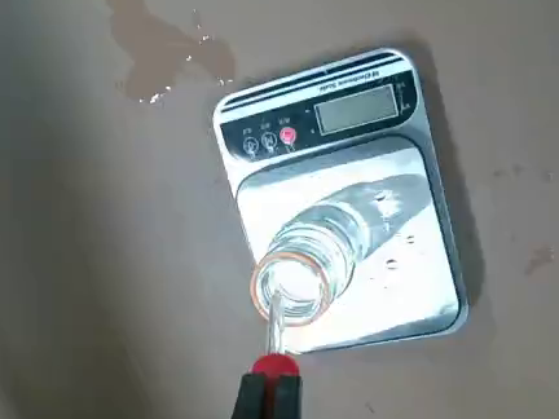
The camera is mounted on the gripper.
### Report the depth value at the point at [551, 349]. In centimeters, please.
36 centimeters.

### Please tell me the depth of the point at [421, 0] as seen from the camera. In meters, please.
0.33 meters.

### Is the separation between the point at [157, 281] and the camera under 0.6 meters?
Yes.

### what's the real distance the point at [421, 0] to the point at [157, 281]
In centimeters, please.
30 centimeters.

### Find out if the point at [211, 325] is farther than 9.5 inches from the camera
Yes.

